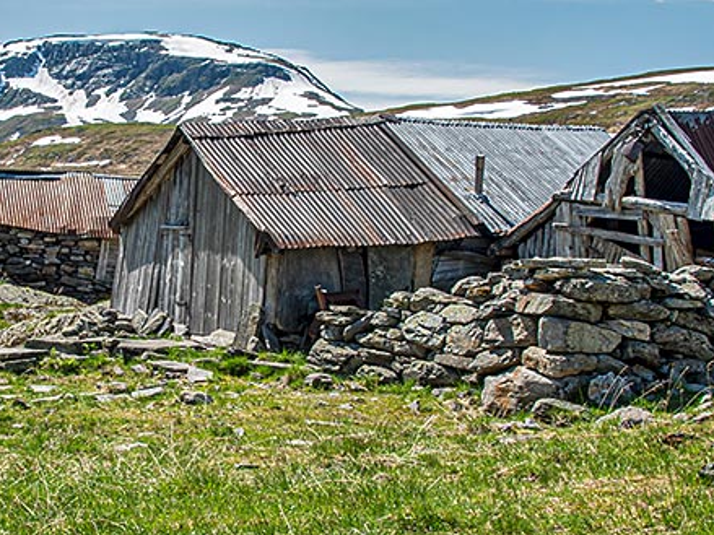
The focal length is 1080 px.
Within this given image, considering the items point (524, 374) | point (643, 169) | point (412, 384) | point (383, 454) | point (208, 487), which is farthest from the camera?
point (643, 169)

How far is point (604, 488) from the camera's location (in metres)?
9.07

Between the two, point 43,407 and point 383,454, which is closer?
point 383,454

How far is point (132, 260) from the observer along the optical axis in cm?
2737

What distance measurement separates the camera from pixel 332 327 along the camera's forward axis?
65.4 feet

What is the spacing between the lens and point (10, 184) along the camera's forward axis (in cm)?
3818

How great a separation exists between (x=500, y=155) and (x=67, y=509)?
22.2 metres

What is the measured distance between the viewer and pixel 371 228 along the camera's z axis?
2435 centimetres

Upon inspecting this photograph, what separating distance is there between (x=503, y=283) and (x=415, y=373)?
216 cm

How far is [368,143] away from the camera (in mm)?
27647

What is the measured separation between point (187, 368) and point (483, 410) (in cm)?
737

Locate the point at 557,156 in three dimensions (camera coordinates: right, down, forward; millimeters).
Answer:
(5551, -3153, 31440)

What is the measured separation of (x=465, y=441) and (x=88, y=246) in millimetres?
25906

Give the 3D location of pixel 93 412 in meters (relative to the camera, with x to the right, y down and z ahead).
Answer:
(-3.79, 2.08, 15.15)

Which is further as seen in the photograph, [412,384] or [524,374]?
[412,384]

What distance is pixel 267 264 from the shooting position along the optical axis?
22904mm

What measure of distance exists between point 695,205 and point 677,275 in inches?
140

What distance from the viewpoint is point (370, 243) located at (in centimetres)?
2385

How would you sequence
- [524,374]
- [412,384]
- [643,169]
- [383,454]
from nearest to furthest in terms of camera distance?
[383,454], [524,374], [412,384], [643,169]

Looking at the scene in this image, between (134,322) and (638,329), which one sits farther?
(134,322)

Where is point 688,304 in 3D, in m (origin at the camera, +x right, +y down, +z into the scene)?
(4.41, 0.49, 15.29)

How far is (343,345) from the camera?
65.1 feet

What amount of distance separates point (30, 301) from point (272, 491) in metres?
21.7
